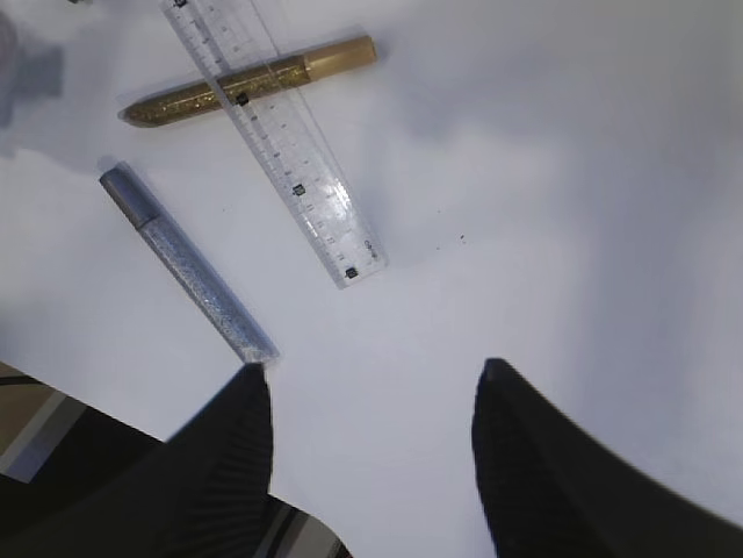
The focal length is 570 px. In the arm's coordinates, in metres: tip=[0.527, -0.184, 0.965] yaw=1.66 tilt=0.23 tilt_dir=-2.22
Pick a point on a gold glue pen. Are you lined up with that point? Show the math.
Gold glue pen: at (295, 70)
Going straight down, the gripper lands at: (420, 218)
Offset right in the image ≈ -0.060 m
Offset up in the image ≈ 0.070 m
Image right, in the arm's axes = (cos(yaw), sin(yaw)) = (cos(1.66), sin(1.66)) = (-0.089, 0.996)
Image up, in the arm's axes = (-sin(yaw), cos(yaw)) = (-0.996, -0.089)
Move = offset right × image right + offset up × image up = -0.060 × (-0.089, 0.996) + 0.070 × (-0.996, -0.089) = (-0.064, -0.066) m
Goal = tip + move = (0.527, -0.184) + (-0.064, -0.066) = (0.463, -0.250) m
Distance to move = √((-0.064)² + (-0.066)²) = 0.092 m
Lined up (within 0.02 m)? 0.092 ≥ 0.02, so no
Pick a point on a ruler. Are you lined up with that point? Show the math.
Ruler: at (223, 34)
Going straight down, the gripper lands at: (420, 218)
Offset right in the image ≈ -0.097 m
Offset up in the image ≈ 0.086 m
Image right, in the arm's axes = (cos(yaw), sin(yaw)) = (cos(1.66), sin(1.66)) = (-0.089, 0.996)
Image up, in the arm's axes = (-sin(yaw), cos(yaw)) = (-0.996, -0.089)
Move = offset right × image right + offset up × image up = -0.097 × (-0.089, 0.996) + 0.086 × (-0.996, -0.089) = (-0.077, -0.104) m
Goal = tip + move = (0.527, -0.184) + (-0.077, -0.104) = (0.450, -0.288) m
Distance to move = √((-0.077)² + (-0.104)²) = 0.129 m
Lined up (within 0.02 m)? 0.129 ≥ 0.02, so no
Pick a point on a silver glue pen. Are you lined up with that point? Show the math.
Silver glue pen: at (160, 233)
Going straight down, the gripper lands at: (420, 218)
Offset right in the image ≈ -0.134 m
Offset up in the image ≈ -0.010 m
Image right, in the arm's axes = (cos(yaw), sin(yaw)) = (cos(1.66), sin(1.66)) = (-0.089, 0.996)
Image up, in the arm's axes = (-sin(yaw), cos(yaw)) = (-0.996, -0.089)
Move = offset right × image right + offset up × image up = -0.134 × (-0.089, 0.996) + (-0.010) × (-0.996, -0.089) = (0.022, -0.133) m
Goal = tip + move = (0.527, -0.184) + (0.022, -0.133) = (0.549, -0.317) m
Distance to move = √(0.022² + (-0.133)²) = 0.135 m
Lined up (within 0.02 m)? 0.135 ≥ 0.02, so no
